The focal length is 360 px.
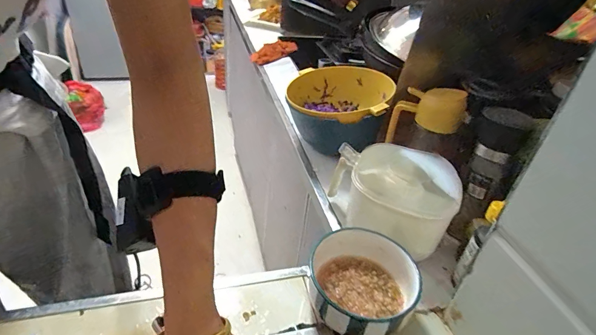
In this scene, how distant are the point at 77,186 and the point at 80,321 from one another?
8.18 inches

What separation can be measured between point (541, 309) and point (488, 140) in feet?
0.716

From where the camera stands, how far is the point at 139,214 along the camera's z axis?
0.319m

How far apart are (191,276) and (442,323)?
0.297 meters

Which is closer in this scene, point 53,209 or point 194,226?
point 194,226

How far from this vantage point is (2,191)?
14.90 inches

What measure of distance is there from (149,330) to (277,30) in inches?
44.87

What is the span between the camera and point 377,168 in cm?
49.3

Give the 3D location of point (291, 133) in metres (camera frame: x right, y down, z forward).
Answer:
(-0.014, -0.071, 0.725)

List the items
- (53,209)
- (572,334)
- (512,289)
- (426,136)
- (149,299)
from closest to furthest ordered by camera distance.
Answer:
(572,334) < (512,289) < (149,299) < (53,209) < (426,136)

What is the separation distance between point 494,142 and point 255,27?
1099 mm

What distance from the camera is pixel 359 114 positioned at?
0.574 m

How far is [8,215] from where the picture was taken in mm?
403

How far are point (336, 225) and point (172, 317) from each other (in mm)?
294

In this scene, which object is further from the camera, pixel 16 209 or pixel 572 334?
pixel 16 209

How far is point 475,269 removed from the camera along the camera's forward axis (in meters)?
0.368

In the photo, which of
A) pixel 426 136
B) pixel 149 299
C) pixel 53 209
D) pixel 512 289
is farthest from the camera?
pixel 426 136

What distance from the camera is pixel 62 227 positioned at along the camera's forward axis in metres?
0.488

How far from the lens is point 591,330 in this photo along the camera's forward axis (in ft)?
0.864

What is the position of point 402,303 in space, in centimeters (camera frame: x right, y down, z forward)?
(11.8, 15.2, 41.2)

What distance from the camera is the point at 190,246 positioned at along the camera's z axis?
28.4 centimetres

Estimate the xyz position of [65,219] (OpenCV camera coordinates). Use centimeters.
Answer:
(-32.0, 7.1, 48.8)
